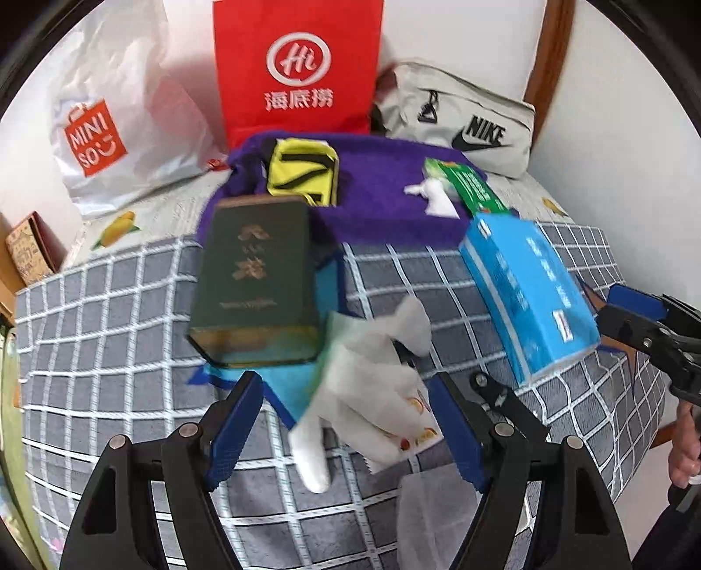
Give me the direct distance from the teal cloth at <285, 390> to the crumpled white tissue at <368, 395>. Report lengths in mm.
Roughly 63 mm.
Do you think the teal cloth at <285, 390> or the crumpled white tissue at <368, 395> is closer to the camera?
The crumpled white tissue.
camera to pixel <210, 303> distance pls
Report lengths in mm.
Roughly 140 mm.
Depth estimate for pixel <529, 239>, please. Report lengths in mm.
Roughly 207 mm.
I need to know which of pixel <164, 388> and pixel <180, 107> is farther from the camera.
Pixel <180, 107>.
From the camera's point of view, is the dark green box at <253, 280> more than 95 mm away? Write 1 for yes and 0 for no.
1
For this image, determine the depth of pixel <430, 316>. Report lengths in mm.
Roughly 219 mm.
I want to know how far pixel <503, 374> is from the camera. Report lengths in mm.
Roughly 195 mm.
